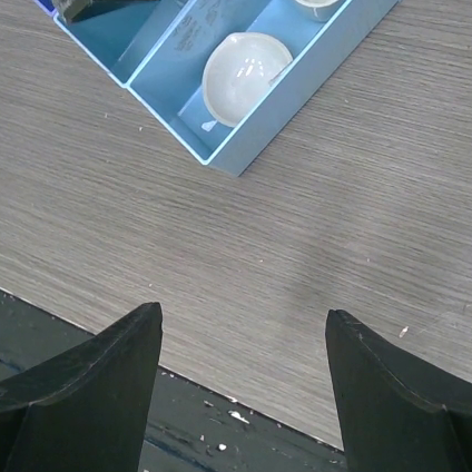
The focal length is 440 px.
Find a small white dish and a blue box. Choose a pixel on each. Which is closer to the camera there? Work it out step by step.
Small white dish: pixel (242, 70), depth: about 29.6 cm
Blue box: pixel (155, 48), depth: about 25.9 cm
Compare the depths: 25.9 < 29.6
Closer: blue box
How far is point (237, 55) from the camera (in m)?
0.295
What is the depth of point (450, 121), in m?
0.283
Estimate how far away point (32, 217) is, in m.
0.378
